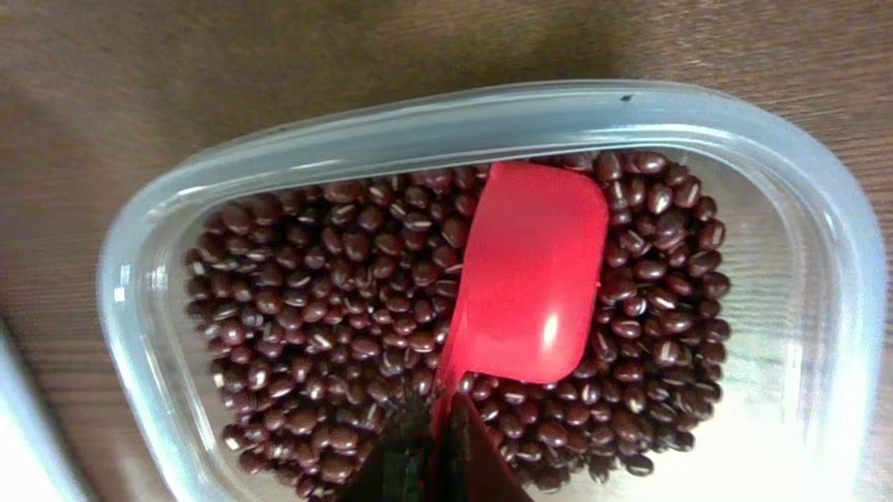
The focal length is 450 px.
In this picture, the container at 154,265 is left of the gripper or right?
Left
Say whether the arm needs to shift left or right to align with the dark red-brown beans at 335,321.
Left
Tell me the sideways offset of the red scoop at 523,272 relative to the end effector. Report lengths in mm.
Right by 18 mm
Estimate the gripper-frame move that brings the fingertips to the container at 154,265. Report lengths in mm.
Left by 67 mm / up by 24 mm / forward by 21 mm
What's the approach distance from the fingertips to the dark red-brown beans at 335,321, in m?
0.031 m
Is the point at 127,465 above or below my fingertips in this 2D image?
Below
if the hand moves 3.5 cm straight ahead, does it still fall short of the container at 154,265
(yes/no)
No
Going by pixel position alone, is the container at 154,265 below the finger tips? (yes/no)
No
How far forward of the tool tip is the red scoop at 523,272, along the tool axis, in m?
0.015 m
